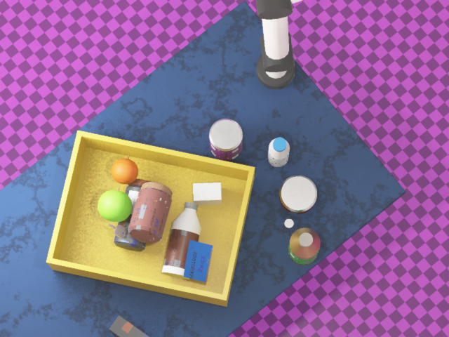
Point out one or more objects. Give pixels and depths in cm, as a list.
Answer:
- bottle (181,240): 346.8 cm

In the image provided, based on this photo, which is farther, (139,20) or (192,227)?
(139,20)

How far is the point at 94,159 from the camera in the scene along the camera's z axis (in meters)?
3.572

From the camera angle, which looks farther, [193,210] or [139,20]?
[139,20]

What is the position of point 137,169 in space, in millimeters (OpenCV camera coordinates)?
(-192, 2, 3477)

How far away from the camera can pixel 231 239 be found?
3533 millimetres

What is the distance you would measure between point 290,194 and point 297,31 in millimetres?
943

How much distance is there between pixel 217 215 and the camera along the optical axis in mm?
3544

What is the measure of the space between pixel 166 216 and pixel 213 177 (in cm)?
19.2

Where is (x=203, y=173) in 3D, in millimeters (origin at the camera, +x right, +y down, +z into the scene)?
(-49, 12, 3563)

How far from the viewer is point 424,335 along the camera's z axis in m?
4.184

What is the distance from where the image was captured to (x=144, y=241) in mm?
3428

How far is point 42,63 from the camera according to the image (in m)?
4.342

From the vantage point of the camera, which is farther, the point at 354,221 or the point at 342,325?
the point at 342,325

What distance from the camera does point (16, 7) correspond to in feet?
14.353

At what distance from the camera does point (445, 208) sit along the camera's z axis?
425.2cm

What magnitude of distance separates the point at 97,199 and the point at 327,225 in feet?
1.713

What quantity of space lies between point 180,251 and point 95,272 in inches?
7.78
